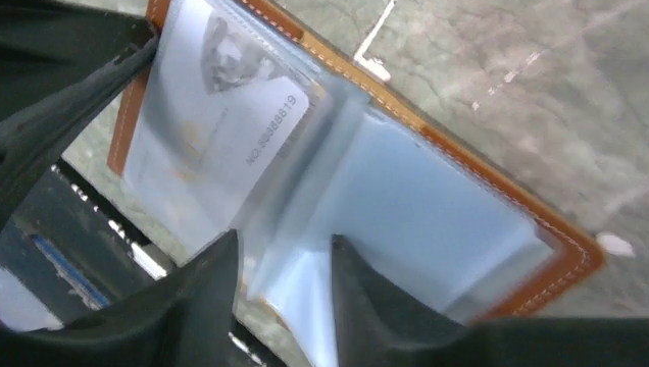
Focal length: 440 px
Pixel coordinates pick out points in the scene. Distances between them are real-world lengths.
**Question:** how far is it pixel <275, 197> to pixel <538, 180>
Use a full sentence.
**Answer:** From pixel <275, 197> to pixel <538, 180> it is 84 mm.

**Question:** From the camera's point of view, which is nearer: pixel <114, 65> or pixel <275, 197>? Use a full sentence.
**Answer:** Looking at pixel <114, 65> and pixel <275, 197>, what sits nearer the lens is pixel <114, 65>.

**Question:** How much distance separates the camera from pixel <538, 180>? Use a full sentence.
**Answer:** From the viewpoint of this photo, pixel <538, 180> is 120 mm away.

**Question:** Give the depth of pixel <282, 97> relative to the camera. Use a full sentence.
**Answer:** Seen from the camera, pixel <282, 97> lies at a depth of 141 mm.

